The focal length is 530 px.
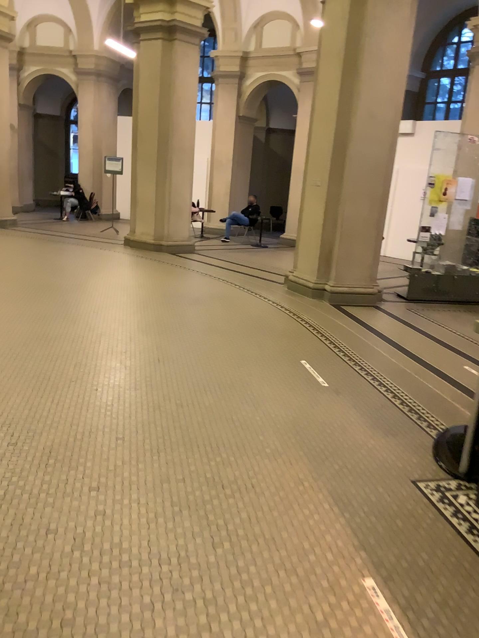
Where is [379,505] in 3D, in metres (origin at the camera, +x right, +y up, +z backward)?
(0.71, -0.98, -2.69)

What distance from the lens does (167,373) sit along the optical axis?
4.18 m

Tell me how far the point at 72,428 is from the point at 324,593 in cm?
178

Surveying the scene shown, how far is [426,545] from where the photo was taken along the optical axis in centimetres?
242

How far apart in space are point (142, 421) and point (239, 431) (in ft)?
2.03

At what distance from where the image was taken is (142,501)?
101 inches

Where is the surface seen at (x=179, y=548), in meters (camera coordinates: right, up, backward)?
(-0.25, -1.01, -2.26)

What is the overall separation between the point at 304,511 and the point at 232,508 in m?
0.35

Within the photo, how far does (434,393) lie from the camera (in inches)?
168

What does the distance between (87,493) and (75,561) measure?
465 mm

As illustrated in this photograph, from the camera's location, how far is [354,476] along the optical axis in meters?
2.94

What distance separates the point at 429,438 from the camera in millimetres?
3525

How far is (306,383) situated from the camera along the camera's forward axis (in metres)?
4.23

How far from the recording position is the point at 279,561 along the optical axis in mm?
2244

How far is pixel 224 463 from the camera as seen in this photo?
2961 millimetres

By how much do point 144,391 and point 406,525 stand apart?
2.00 metres

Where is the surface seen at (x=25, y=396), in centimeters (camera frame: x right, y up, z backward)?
(-144, -57, -358)
